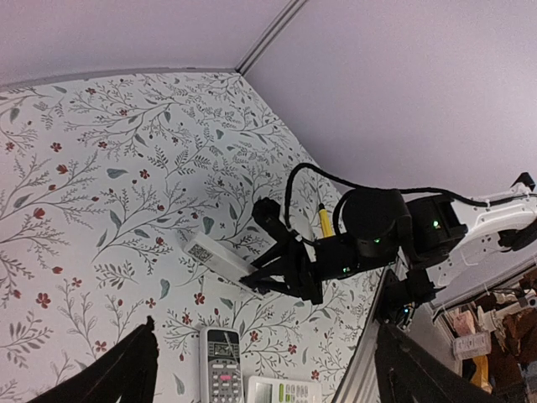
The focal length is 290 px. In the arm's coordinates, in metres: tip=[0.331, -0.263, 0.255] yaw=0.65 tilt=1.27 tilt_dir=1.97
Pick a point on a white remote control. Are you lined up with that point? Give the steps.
White remote control: at (221, 375)
Where the gripper would land if lowered straight down: (121, 371)
Error right in the image: about 0.113 m
Error up in the image: about 0.016 m
Image right, in the arm's axes = (cos(yaw), sin(yaw)) = (cos(0.65), sin(0.65)) = (0.796, 0.605)
Image up, in the arm's axes = (-sin(yaw), cos(yaw)) = (-0.605, 0.796)
Move = error right * image right + error up * image up = 0.113 * (0.796, 0.605) + 0.016 * (-0.605, 0.796) = (0.080, 0.081) m
Goal = tip + move = (0.331, -0.263) + (0.080, 0.081) = (0.411, -0.182) m
Length of the move = sqrt(0.080^2 + 0.081^2) = 0.114 m
Lined up (within 0.02 m)? 0.114 >= 0.02, so no
